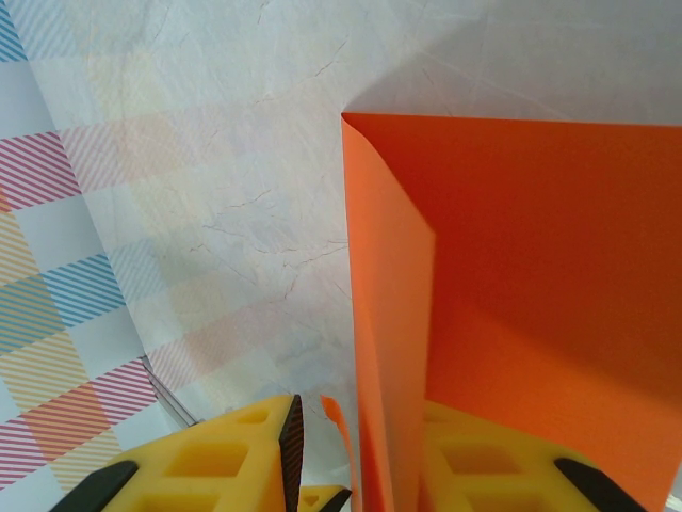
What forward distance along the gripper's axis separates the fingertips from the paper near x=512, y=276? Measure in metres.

0.017m

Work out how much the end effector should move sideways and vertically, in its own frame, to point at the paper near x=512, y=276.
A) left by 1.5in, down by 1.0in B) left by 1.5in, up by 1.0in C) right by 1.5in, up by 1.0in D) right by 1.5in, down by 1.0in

C

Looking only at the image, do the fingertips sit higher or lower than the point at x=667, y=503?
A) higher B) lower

A

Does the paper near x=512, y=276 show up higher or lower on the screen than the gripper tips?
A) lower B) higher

B

